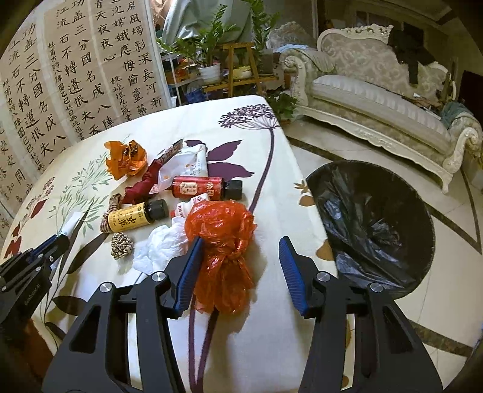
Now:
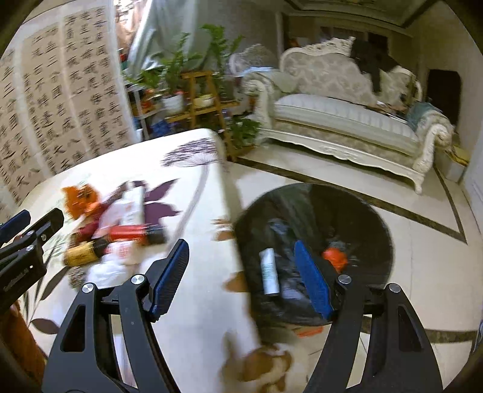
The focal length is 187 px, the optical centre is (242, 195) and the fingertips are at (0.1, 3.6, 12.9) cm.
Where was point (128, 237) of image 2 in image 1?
[199, 190]
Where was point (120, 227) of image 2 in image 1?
[189, 179]
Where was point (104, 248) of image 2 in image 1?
[161, 210]
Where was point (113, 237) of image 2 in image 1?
[177, 193]
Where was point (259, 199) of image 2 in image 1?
[317, 171]
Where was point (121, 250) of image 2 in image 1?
[194, 203]
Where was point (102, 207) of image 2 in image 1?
[154, 164]
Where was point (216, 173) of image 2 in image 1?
[283, 138]
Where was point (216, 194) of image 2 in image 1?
[290, 158]
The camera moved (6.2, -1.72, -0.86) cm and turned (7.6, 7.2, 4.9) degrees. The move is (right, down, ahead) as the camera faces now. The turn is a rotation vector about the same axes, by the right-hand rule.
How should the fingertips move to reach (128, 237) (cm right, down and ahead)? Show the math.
Same point in image 1: (199, 190)
Lens distortion: too large to triangulate
Estimated depth ~ 17.2 cm
Right of the camera ~ -12.4 cm
Down from the camera ~ 4.6 cm
Offset = (right, down, depth) - fingertips = (-12.4, 4.6, 17.2) - (0.1, 3.6, 12.9) = (-12.5, 1.0, 4.3) cm
Would closing now pinch that exact spot? no
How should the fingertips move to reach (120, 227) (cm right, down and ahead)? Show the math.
Same point in image 1: (189, 179)
Lens distortion: too large to triangulate
Estimated depth ~ 17.9 cm
Right of the camera ~ -13.9 cm
Down from the camera ~ 3.7 cm
Offset = (right, down, depth) - fingertips = (-13.9, 3.7, 17.9) - (0.1, 3.6, 12.9) = (-14.0, 0.1, 5.0) cm
Would closing now pinch that exact spot? no
